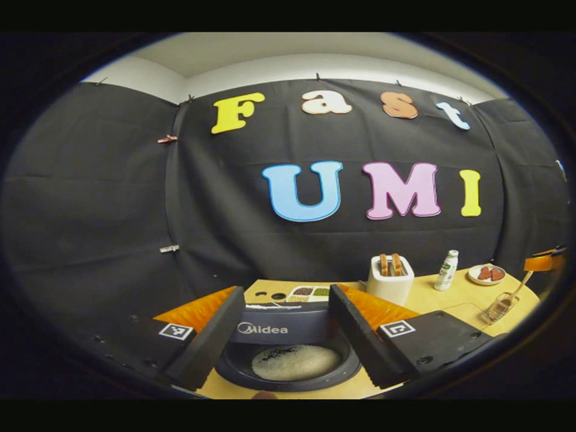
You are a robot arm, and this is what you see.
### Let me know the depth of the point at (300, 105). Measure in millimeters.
Looks like 777 mm.

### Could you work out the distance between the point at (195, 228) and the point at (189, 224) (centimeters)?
Just about 4.3 cm.

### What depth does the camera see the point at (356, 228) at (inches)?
30.0 in from the camera.

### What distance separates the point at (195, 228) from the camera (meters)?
It's roughly 0.875 m from the lens.

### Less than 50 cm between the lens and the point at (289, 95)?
no

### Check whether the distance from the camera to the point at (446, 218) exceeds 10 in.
yes

